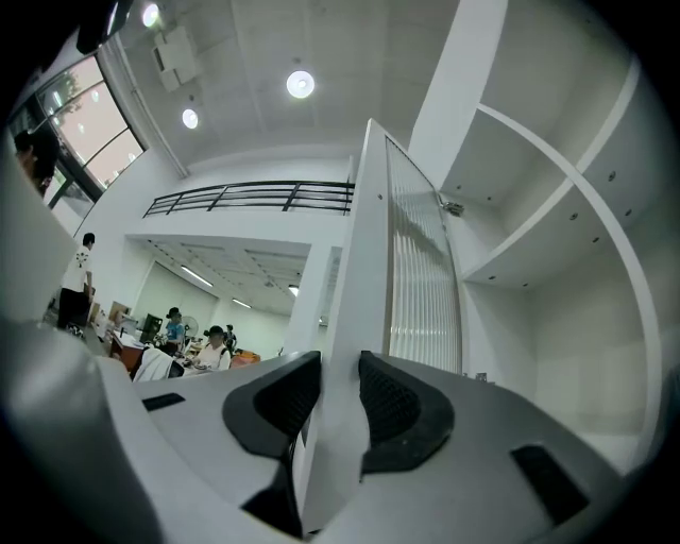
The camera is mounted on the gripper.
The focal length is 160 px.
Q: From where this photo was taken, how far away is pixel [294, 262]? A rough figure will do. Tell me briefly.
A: Close to 9 feet.
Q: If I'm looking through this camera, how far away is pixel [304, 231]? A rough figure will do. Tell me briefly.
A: 6 feet or so.
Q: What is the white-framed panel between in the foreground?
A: The edge of the white-framed panel is between the two dark gripper fingertips.
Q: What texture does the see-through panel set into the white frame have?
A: It has a ribbed texture with lines running up and down.
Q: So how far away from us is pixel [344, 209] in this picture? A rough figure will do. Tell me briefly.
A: The depth is 7 feet.
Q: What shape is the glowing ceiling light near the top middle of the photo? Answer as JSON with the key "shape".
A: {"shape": "round"}
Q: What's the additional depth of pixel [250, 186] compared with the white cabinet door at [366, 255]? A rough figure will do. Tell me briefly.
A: About 8 feet further away.
